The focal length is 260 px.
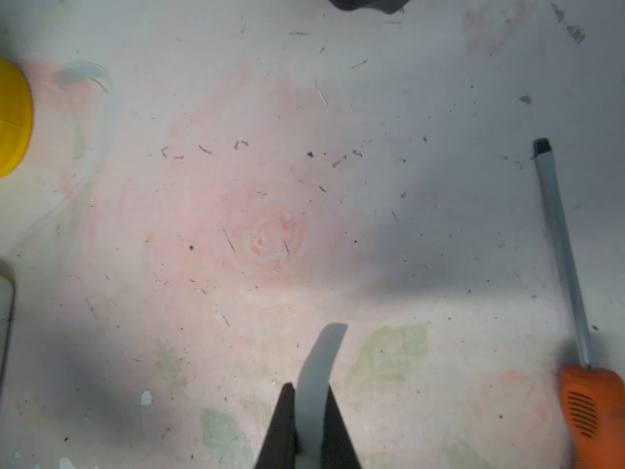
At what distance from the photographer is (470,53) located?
141 millimetres

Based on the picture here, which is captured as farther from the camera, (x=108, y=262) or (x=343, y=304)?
(x=108, y=262)

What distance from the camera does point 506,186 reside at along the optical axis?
136mm

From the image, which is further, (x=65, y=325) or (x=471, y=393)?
(x=65, y=325)

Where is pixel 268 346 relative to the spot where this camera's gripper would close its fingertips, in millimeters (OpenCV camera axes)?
(-23, 11, 68)

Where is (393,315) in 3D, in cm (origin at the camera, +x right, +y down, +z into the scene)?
(4.4, 4.2, 14.6)

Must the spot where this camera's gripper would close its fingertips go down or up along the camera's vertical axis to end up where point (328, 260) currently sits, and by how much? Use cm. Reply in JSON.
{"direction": "up", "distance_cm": 4.0}

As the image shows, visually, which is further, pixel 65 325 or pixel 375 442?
pixel 65 325

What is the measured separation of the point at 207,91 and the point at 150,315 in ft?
0.480

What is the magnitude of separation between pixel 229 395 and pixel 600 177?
227 millimetres

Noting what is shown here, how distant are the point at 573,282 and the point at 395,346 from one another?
8.8 centimetres

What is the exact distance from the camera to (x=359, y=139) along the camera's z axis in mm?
151

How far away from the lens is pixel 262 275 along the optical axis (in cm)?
16.1

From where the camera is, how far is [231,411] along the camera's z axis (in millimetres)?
165

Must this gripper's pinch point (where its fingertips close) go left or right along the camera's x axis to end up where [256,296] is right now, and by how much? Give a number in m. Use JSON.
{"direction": "left", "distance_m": 0.030}

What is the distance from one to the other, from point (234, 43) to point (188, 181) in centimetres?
8.6

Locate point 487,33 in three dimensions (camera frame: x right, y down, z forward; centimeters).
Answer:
(8.7, -9.4, 14.0)

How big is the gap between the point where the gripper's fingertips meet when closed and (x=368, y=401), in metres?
0.075

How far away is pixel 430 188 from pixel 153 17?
208mm

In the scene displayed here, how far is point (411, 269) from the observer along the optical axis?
14.4 centimetres

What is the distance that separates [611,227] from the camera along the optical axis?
5.03 inches

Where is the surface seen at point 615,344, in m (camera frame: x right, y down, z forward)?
(0.141, 0.048, 0.126)

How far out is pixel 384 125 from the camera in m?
0.149

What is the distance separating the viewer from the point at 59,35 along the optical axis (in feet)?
0.648

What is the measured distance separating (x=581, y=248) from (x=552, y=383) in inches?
2.48
